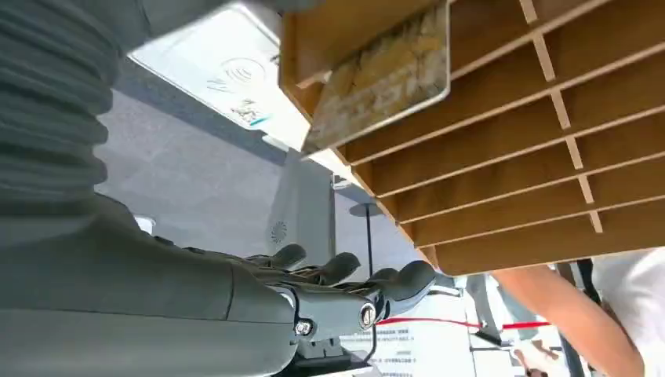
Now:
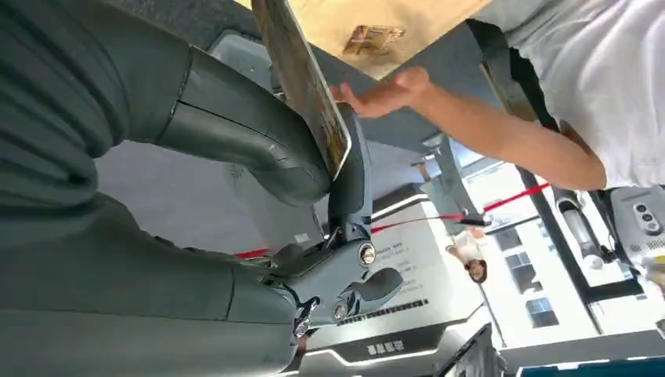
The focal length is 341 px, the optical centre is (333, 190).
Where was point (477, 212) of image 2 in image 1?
[496, 327]
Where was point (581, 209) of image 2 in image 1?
out of view
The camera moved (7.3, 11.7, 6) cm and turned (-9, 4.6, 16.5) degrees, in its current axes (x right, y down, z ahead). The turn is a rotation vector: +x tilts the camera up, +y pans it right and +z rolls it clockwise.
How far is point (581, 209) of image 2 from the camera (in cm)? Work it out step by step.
In image 1: out of view, so can't triangulate
Depth ≈ 165.0 cm
